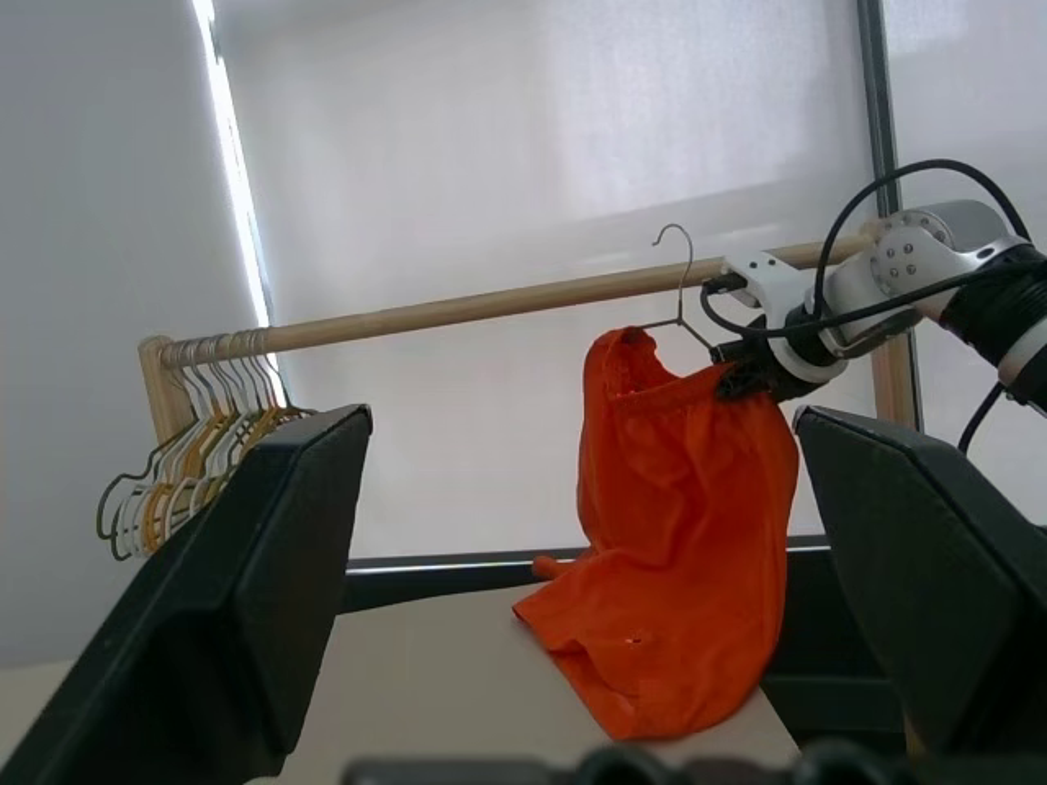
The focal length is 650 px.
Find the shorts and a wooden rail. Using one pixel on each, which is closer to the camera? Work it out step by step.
Shorts: pixel (674, 542), depth ~ 58.5 cm
Wooden rail: pixel (491, 303), depth ~ 76.5 cm
Depths: 58.5 < 76.5
Closer: shorts
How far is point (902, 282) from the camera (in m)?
0.382
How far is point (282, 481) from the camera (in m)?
0.073
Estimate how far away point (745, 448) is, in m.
0.517
